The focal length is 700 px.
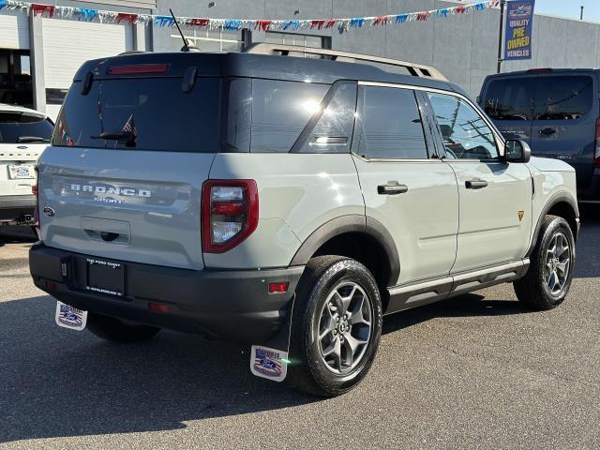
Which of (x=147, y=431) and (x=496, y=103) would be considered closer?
(x=147, y=431)

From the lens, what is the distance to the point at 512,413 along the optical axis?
3.78 meters

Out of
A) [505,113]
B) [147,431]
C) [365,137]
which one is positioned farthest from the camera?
[505,113]

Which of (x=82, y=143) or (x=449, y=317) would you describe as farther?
(x=449, y=317)

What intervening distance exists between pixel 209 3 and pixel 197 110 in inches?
684

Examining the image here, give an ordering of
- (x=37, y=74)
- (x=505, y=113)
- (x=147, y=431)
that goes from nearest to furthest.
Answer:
(x=147, y=431)
(x=505, y=113)
(x=37, y=74)

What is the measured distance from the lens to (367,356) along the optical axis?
415 centimetres

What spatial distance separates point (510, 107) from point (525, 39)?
10.8 m

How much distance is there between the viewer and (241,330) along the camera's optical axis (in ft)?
11.7

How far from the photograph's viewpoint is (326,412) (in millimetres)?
3789

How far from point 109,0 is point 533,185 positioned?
15.1 metres

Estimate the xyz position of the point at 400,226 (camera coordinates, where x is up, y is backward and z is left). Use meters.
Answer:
(-0.01, -4.28, -0.61)

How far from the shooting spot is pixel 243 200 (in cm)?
343

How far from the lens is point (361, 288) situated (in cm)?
407

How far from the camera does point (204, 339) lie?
5047 millimetres

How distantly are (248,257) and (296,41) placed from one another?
64.4ft

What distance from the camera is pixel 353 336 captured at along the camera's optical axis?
13.6 ft

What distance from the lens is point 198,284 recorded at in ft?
11.3

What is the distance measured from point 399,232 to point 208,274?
1353 mm

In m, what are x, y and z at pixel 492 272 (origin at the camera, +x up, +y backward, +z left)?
(-0.35, -5.18, -1.42)

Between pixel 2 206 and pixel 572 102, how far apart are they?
7586 mm

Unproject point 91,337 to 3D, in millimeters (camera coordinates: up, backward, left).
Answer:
(-813, -5117, 1514)

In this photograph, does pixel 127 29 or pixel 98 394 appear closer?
pixel 98 394
